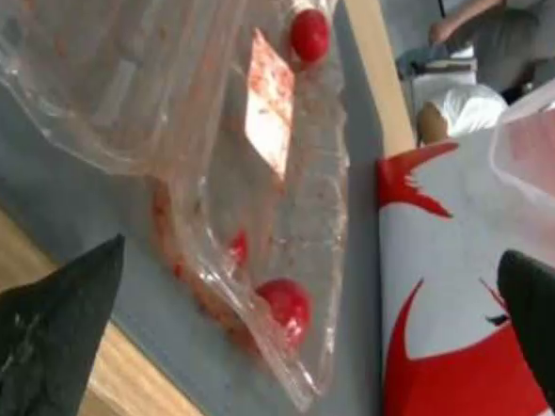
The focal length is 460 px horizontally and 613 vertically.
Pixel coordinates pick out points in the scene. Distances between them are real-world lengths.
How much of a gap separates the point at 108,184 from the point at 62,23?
3.5 cm

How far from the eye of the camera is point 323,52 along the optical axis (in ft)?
0.849

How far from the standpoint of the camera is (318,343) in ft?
0.588

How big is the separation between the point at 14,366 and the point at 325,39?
0.706 ft

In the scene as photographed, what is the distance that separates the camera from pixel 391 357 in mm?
350

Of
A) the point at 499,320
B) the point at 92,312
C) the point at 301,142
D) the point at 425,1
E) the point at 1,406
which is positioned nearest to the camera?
the point at 1,406

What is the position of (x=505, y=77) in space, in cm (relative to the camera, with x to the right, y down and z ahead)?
(122.7, -52.2, 250.3)

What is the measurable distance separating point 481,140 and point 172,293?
0.340m

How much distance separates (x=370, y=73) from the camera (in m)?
0.546

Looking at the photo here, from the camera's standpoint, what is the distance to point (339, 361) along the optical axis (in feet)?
0.929

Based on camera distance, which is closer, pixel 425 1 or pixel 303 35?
pixel 303 35

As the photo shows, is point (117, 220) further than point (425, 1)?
No

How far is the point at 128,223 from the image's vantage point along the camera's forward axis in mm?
138

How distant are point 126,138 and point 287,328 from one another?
7.3cm

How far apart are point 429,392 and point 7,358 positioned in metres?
0.294

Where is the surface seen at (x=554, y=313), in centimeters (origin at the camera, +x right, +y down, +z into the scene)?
(6.0, 1.7, 9.7)

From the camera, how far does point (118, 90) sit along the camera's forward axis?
5.67 inches

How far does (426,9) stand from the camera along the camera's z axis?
314.8 centimetres

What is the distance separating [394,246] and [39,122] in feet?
1.113

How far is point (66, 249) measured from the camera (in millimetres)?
117

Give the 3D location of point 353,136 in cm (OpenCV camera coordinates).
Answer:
(6.8, -4.7, 41.4)

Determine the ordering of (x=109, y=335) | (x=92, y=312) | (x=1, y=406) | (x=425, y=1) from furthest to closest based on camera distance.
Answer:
(x=425, y=1)
(x=109, y=335)
(x=92, y=312)
(x=1, y=406)

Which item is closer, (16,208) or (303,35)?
(16,208)
